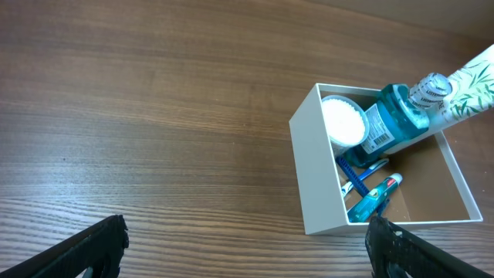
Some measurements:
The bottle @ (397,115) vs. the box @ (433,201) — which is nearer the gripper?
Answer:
I'd say the bottle.
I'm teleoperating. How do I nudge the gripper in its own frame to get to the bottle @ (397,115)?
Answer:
Go 19.3 cm right, 4.0 cm down and 23.2 cm forward.
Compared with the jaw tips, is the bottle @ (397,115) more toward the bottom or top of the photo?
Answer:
The bottle @ (397,115) is closer to the top edge than the jaw tips.
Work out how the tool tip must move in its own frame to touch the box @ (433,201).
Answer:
The hand-frame displacement from the fingertips to the box @ (433,201) is 26.7 cm right, 16.4 cm down and 21.0 cm forward.
